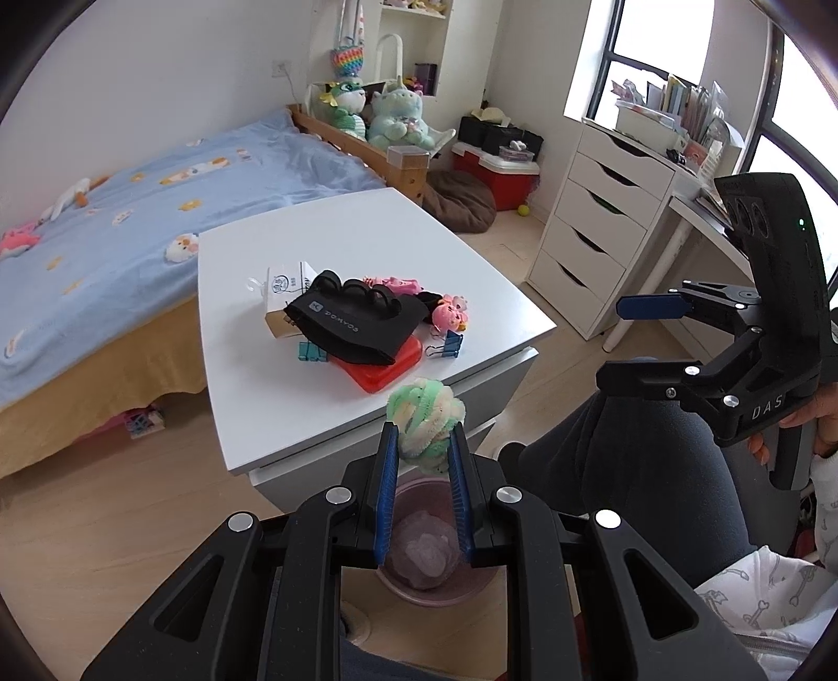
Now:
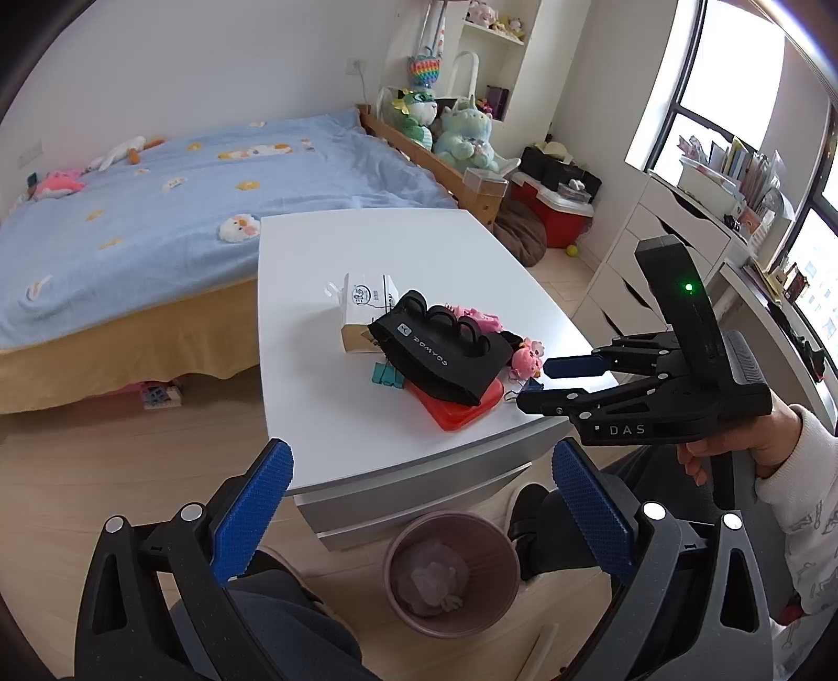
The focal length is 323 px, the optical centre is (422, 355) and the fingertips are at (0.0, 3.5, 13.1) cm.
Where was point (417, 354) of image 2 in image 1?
[328, 326]
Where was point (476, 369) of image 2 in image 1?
[389, 330]
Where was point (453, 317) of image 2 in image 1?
[366, 287]
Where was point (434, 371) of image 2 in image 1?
[346, 339]
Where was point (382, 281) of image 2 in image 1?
[299, 267]
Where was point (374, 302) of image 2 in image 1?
[291, 288]
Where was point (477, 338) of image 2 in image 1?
[390, 301]
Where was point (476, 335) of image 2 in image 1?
[388, 299]
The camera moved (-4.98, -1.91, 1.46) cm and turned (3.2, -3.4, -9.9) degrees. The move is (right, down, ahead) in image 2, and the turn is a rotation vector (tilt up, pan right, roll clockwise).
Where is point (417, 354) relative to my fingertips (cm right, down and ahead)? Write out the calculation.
In image 1: (328, 326)
Lens distortion: small
Without the rotation = (328, 326) rotated by (-3.2, 3.4, 9.9) degrees = (353, 331)
Disparity in x = 353 - 417 = -64 px
Pixels from centre = 353 - 422 = -69 px
Depth = (focal length * move right - pixels from centre * move ahead) / disparity = (323 * (-4.98) - (-69) * 1.46) / (-64) = (-1608.54 - (-100.74)) / (-64) = -1507.8 / (-64) = 23.6 cm
Right of the camera = (x - centre x) * depth / focal length = (417 - 422) * 23.6 / 323 = -0.4 cm
Down from the camera = (y - centre y) * depth / focal length = (354 - 355) * 23.6 / 323 = -0.1 cm
Offset = (right, down, depth) - fingertips = (-0.4, -0.1, 23.6) - (0.0, 3.5, 13.1) = (-0.4, -3.6, 10.5) cm
Between the fingers? no
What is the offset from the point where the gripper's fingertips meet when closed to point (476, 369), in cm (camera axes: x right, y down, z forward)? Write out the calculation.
In image 1: (389, 330)
Lens distortion: small
Without the rotation = (389, 330) rotated by (-3.2, 3.4, 9.9) degrees = (411, 344)
Disparity in x = 411 - 476 = -65 px
Pixels from centre = 411 - 422 = -11 px
Depth = (focal length * move right - pixels from centre * move ahead) / disparity = (323 * (-4.98) - (-11) * 1.46) / (-65) = (-1608.54 - (-16.06)) / (-65) = -1592.48 / (-65) = 24.5 cm
Right of the camera = (x - centre x) * depth / focal length = (476 - 422) * 24.5 / 323 = 4.1 cm
Down from the camera = (y - centre y) * depth / focal length = (369 - 355) * 24.5 / 323 = 1.1 cm
Offset = (right, down, depth) - fingertips = (4.1, 1.1, 24.5) - (0.0, 3.5, 13.1) = (4.1, -2.4, 11.4) cm
Between the fingers? no
